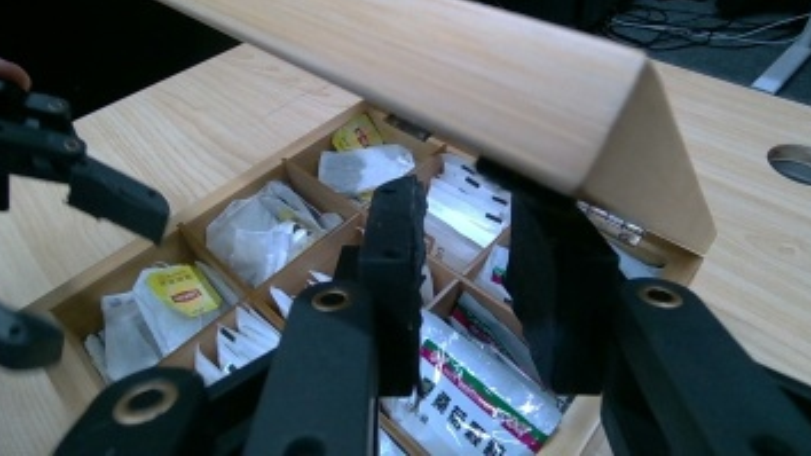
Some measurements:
Query: Find the depth of the yellow label located at (179, 285). No need to be exact.
Result: 10 in
Query: Can the hand, opened 0.4 in, get around the yellow label located at (179, 285)? (Y/N)
Result: N
